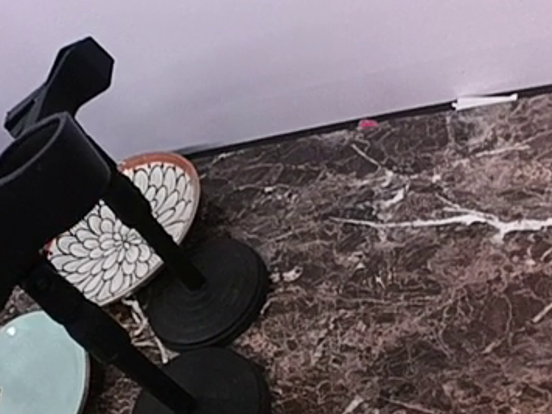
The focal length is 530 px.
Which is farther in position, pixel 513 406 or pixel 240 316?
pixel 240 316

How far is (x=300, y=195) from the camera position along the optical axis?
1.595 feet

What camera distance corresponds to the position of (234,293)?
41.7 cm

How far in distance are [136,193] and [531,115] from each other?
339 millimetres

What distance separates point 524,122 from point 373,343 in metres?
0.237

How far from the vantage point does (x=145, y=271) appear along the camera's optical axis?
1.590 feet

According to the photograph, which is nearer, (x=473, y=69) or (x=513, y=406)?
(x=513, y=406)

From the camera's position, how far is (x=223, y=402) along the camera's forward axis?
0.349 meters

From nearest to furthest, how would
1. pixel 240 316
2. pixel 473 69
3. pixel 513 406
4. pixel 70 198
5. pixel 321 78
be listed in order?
pixel 70 198 → pixel 513 406 → pixel 240 316 → pixel 473 69 → pixel 321 78

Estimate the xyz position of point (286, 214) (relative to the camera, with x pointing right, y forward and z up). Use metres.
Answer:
(0.010, 0.477, -0.006)

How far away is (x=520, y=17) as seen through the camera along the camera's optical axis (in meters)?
0.429

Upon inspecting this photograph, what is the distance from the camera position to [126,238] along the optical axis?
0.532 meters

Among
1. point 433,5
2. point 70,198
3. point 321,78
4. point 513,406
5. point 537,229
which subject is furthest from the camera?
point 321,78

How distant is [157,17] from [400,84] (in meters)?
0.248

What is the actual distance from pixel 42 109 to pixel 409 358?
27.8 cm

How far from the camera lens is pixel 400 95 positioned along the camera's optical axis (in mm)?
519

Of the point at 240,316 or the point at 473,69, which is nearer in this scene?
the point at 240,316

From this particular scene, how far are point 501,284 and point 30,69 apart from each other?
547 mm

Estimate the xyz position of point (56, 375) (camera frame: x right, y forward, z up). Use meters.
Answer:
(-0.194, 0.433, -0.153)

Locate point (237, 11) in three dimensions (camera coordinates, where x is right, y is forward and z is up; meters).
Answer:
(-0.033, 0.482, 0.185)

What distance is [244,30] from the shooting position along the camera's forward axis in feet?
1.627

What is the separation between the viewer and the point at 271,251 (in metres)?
0.453

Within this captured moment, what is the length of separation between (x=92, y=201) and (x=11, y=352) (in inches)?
12.96
